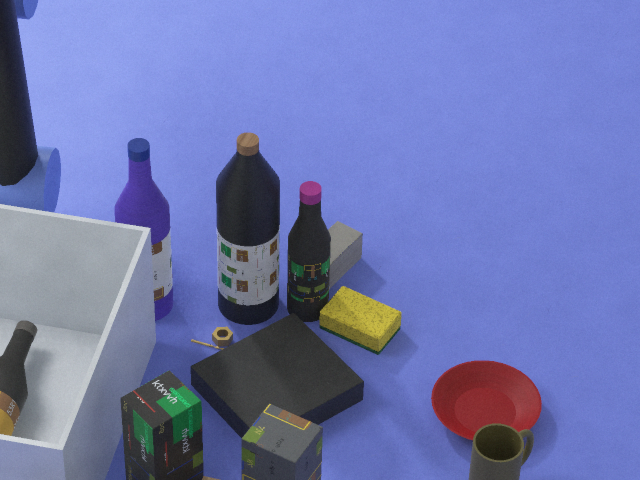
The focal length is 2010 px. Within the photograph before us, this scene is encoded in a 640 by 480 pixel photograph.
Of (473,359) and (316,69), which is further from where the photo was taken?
(316,69)

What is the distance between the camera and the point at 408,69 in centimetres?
330.3

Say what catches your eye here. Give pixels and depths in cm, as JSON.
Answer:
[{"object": "nut", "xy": [222, 332], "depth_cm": 284.9}, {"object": "sponge", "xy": [360, 320], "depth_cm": 283.4}]

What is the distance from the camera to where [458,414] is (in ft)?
9.021

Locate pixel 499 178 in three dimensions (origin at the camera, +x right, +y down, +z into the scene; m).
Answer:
(0.278, -0.095, 3.111)

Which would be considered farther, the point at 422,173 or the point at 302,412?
the point at 422,173

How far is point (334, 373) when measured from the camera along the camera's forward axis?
9.027 ft

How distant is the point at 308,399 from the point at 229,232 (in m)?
0.254

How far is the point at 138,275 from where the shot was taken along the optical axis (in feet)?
8.742

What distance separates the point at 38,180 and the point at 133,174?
179mm

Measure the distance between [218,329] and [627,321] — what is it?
0.589 meters

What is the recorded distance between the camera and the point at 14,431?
2711 millimetres

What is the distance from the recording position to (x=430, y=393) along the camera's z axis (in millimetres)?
2782

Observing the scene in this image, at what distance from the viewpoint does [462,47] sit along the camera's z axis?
3.349m

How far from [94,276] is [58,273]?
5.2cm

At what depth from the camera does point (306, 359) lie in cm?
276.9

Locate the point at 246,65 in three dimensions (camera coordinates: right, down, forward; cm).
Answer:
(-12.1, -28.7, 330.1)

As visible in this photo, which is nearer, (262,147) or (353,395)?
(353,395)
